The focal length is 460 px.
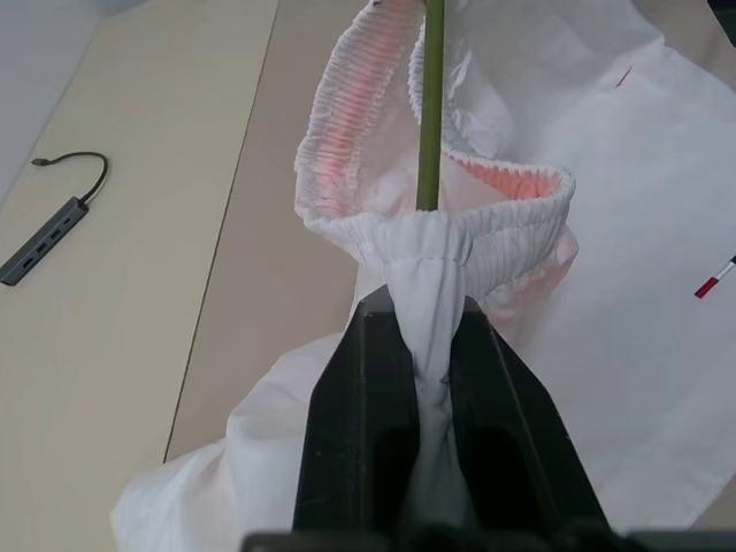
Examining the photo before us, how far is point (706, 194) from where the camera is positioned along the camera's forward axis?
23.3 cm

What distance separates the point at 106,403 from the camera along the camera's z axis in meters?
0.342

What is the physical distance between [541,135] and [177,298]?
292 mm

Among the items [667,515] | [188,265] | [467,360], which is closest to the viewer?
[467,360]

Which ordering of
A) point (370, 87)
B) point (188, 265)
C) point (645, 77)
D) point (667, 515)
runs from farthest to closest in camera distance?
point (188, 265) → point (645, 77) → point (667, 515) → point (370, 87)

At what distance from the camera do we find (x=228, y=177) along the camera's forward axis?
420 millimetres

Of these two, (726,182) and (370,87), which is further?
(726,182)

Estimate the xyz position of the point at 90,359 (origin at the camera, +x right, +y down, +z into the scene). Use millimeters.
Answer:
(-233, 68, 376)

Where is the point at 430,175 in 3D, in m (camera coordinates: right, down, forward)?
(0.012, -0.020, 0.088)

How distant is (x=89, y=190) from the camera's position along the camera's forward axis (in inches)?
20.36

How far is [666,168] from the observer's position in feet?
0.821

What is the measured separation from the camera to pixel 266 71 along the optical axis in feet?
1.599

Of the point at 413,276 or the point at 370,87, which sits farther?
the point at 370,87

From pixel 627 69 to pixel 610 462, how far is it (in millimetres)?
222

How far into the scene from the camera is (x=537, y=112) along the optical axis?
0.863ft

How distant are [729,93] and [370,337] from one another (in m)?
0.308

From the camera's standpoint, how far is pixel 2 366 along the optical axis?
16.89 inches

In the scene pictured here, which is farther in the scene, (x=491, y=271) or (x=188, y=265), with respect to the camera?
(x=188, y=265)

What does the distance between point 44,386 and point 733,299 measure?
49.2 cm

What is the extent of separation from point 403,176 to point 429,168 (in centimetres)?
5.3

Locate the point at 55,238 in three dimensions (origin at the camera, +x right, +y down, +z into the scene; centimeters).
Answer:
(-32.8, -4.2, 47.0)

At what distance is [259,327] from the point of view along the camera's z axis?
1.024ft
